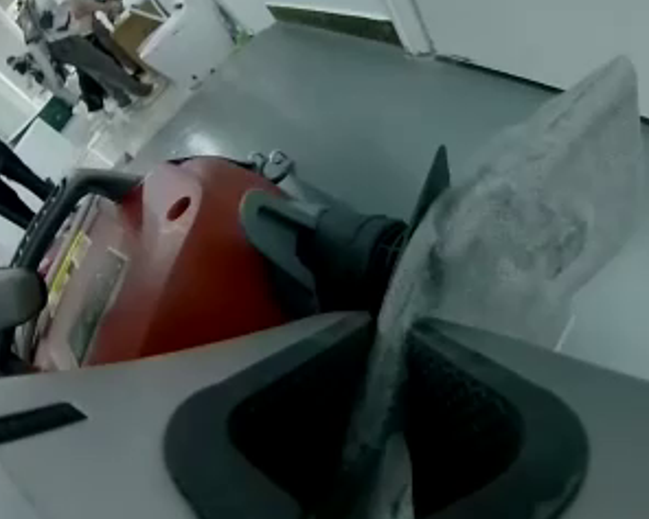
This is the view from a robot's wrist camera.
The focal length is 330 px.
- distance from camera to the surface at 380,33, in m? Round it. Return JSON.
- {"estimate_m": 0.76}
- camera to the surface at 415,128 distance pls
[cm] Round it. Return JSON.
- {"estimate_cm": 62}
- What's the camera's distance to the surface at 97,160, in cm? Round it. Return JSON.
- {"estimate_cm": 279}
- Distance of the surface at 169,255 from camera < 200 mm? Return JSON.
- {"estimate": true}
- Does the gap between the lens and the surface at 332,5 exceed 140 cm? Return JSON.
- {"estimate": false}
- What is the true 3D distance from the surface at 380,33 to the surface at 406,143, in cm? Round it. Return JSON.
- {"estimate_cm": 41}
